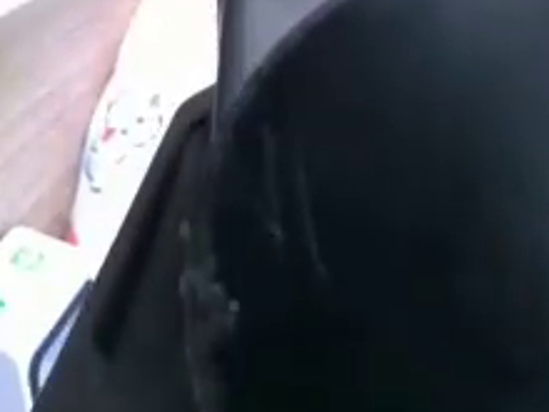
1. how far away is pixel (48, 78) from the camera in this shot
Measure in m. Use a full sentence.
From where the picture was taken, pixel (48, 78) is about 0.507 metres away.
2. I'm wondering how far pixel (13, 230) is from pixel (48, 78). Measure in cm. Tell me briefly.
Going straight from pixel (48, 78) to pixel (13, 230) covers 9.7 centimetres.
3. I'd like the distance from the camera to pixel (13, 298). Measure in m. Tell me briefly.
Pixel (13, 298) is at a depth of 0.453 metres.
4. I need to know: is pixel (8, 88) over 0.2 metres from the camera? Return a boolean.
True
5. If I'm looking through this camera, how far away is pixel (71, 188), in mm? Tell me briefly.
Along the camera's viewing axis, pixel (71, 188) is 588 millimetres out.
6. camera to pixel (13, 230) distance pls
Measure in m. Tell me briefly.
Measured from the camera, pixel (13, 230) is 0.498 metres away.
